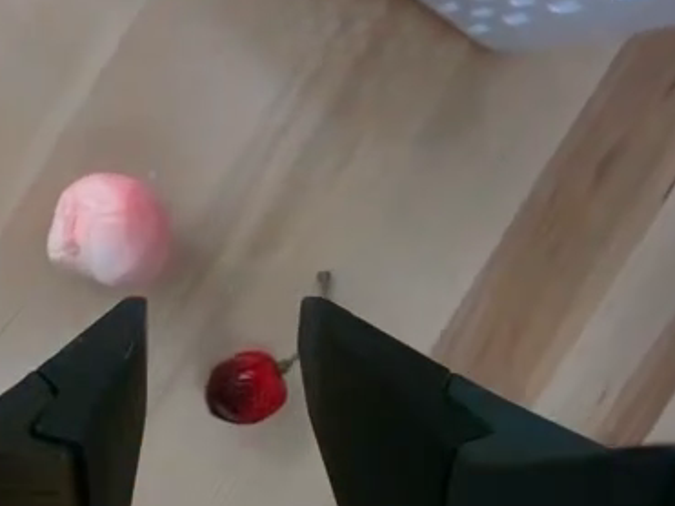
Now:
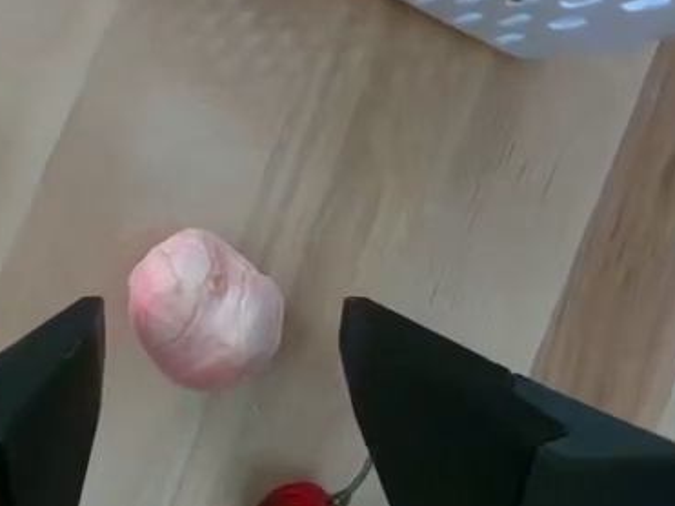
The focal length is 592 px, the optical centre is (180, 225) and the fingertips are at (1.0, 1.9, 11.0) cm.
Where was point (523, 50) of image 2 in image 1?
[490, 40]
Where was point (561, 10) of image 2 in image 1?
[512, 8]
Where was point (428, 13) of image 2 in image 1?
out of view
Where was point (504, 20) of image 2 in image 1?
[474, 12]
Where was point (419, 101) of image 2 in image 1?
[403, 72]
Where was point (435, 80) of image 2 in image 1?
[419, 57]
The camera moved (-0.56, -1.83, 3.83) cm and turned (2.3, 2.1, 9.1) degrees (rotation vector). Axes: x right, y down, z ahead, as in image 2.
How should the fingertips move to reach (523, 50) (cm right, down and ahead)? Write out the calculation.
In image 1: (490, 40)
Lens distortion: small
Without the rotation = (490, 40) rotated by (-2.3, -2.1, -9.1) degrees = (429, 25)
Disparity in x = 429 − 523 = -94 px
Pixels from centre = 429 − 180 = 249 px
Depth = (focal length × move right − pixels from centre × move ahead) / disparity = (592 × (-0.56) − 249 × 3.83) / (-94) = (-331.52 − 953.67) / (-94) = -1285.19 / (-94) = 13.7 cm
Right of the camera = (x − centre x) × depth / focal length = (523 − 180) × 13.7 / 592 = 7.9 cm
Down from the camera = (y − centre y) × depth / focal length = (50 − 225) × 13.7 / 592 = -4.0 cm
From the fingertips = (right, down, depth) − fingertips = (7.9, -4.0, 13.7) − (1.0, 1.9, 11.0) = (6.9, -5.9, 2.7) cm
Is that point where the fingertips would close? no
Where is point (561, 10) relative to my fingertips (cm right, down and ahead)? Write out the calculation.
In image 1: (512, 8)
Lens distortion: small
Without the rotation = (512, 8) rotated by (-2.3, -2.1, -9.1) degrees = (444, -8)
Disparity in x = 444 − 561 = -117 px
Pixels from centre = 444 − 180 = 264 px
Depth = (focal length × move right − pixels from centre × move ahead) / disparity = (592 × (-0.56) − 264 × 3.83) / (-117) = (-331.52 − 1011.12) / (-117) = -1342.64 / (-117) = 11.5 cm
Right of the camera = (x − centre x) × depth / focal length = (561 − 180) × 11.5 / 592 = 7.4 cm
Down from the camera = (y − centre y) × depth / focal length = (10 − 225) × 11.5 / 592 = -4.2 cm
From the fingertips = (right, down, depth) − fingertips = (7.4, -4.2, 11.5) − (1.0, 1.9, 11.0) = (6.4, -6.1, 0.5) cm
Is that point where the fingertips would close? no
